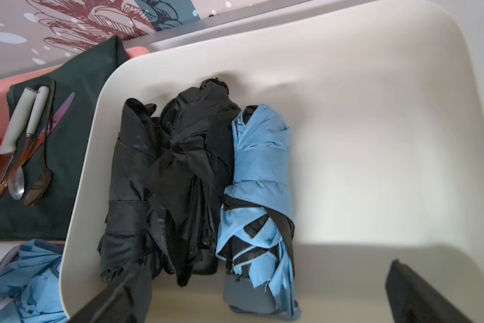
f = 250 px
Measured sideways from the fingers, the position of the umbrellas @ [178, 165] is 84 mm left.
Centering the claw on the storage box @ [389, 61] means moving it 132 mm right and 33 mm up.
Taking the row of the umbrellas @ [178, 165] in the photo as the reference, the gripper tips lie below it.
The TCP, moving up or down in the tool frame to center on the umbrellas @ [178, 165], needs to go 40 mm down.
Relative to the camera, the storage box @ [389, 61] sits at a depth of 270 mm.
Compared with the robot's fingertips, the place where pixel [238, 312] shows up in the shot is lower.
